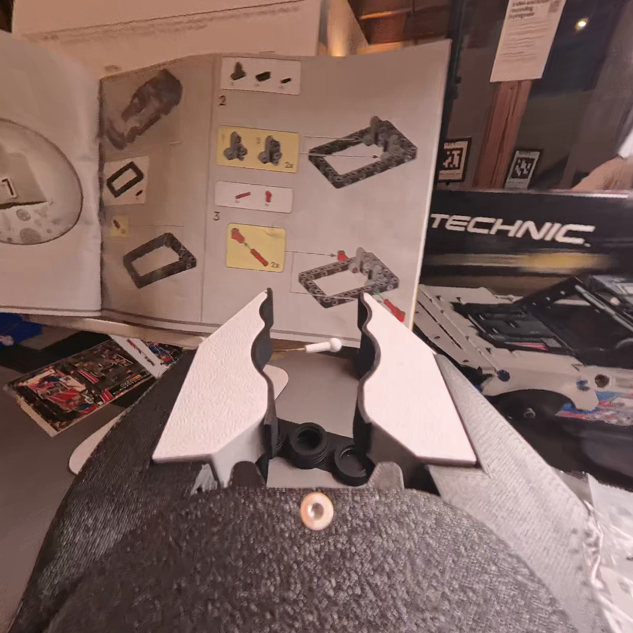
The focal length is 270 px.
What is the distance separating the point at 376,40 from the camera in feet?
16.263

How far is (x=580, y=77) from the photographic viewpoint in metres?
2.911

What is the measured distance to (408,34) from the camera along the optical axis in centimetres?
475.6

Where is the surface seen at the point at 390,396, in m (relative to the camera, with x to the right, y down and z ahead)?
(0.021, 0.023, 0.076)

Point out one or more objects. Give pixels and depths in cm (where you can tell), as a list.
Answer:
- instruction booklet [310,190]: 19.2 cm
- clear bag [611,558]
- shiny sticker sheet [79,381]: 40.7 cm
- black set box [522,310]: 24.9 cm

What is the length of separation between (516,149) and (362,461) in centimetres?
284.4

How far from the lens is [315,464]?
285mm

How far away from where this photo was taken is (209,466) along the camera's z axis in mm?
62

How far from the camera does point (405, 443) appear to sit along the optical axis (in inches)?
2.53

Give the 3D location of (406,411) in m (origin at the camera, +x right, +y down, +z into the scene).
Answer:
(0.024, 0.025, 0.072)

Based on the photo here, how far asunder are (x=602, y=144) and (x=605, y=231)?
14.290 feet

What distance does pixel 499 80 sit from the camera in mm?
1758

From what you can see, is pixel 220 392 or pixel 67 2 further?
pixel 67 2

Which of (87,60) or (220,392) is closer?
(220,392)

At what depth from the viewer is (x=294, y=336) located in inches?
8.04

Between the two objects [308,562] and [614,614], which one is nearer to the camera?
[308,562]

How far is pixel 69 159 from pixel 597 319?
0.438 m

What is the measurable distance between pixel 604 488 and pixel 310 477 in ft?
0.888
